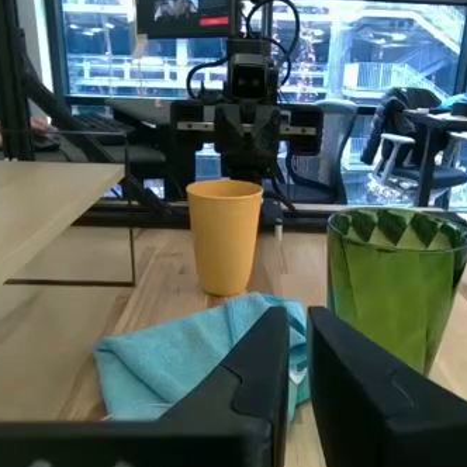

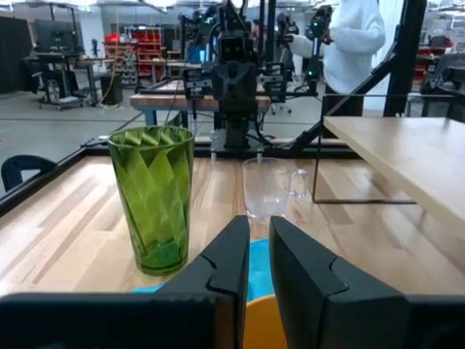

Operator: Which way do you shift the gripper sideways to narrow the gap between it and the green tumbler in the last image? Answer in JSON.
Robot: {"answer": "left"}
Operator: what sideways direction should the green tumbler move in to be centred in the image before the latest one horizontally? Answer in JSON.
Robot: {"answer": "left"}
